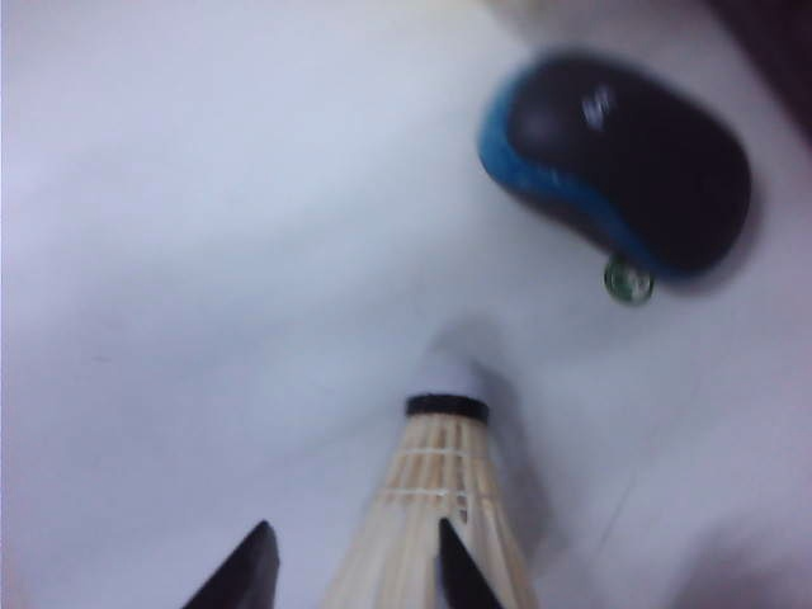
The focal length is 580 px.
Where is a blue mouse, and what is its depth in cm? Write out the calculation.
Position in the image: (585, 136)
Endpoints: (502, 89), (741, 228)
Span in the image = √((741 - 502)² + (228 - 89)²) = 276 px
Physical span ≈ 9.3 cm
Distance = focal length · physical span / span in the image = 580 · 9.3 / 276 = 19.5 cm
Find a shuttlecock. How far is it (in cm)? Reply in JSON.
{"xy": [440, 476], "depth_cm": 16.0}
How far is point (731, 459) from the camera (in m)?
0.197
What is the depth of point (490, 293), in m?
0.205
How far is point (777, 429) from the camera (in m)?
0.200
